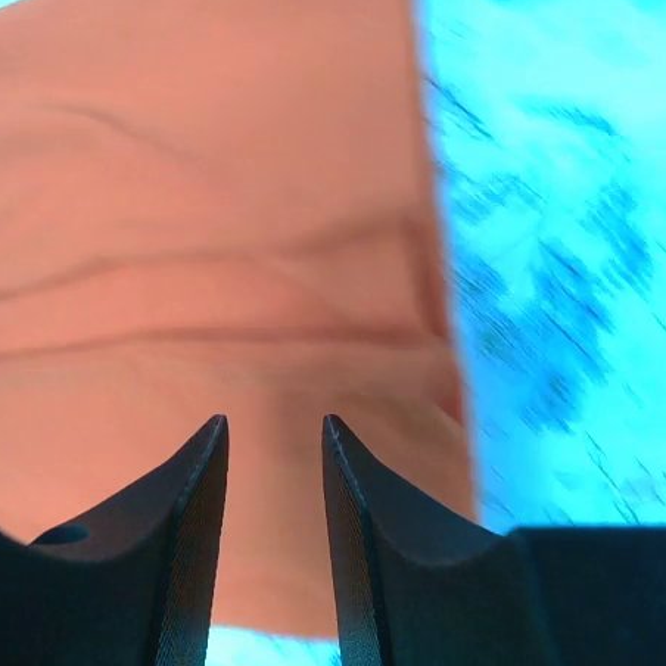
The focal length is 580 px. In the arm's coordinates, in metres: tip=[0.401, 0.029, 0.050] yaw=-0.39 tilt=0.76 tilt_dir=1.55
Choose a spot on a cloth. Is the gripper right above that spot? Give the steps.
Cloth: pixel (103, 260)
Going straight down, the gripper lands at: (315, 394)
Offset right in the image ≈ -0.077 m
Offset up in the image ≈ 0.042 m
Image right, in the arm's axes = (cos(yaw), sin(yaw)) = (cos(-0.39), sin(-0.39)) = (0.925, -0.380)
Image up, in the arm's axes = (-sin(yaw), cos(yaw)) = (0.380, 0.925)
Move = offset right * image right + offset up * image up = -0.077 * (0.925, -0.380) + 0.042 * (0.380, 0.925) = (-0.055, 0.068) m
Target = tip + move = (0.401, 0.029) + (-0.055, 0.068) = (0.346, 0.097) m
Distance to move = sqrt((-0.055)^2 + 0.068^2) = 0.087 m
Lined up (within 0.02 m)? 0.087 >= 0.02, so no
